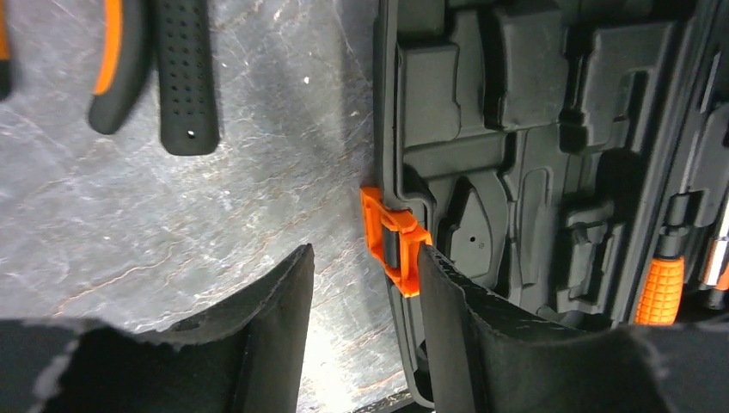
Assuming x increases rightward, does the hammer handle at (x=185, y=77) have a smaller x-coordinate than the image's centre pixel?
yes
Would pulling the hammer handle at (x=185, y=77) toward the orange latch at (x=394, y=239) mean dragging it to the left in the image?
no
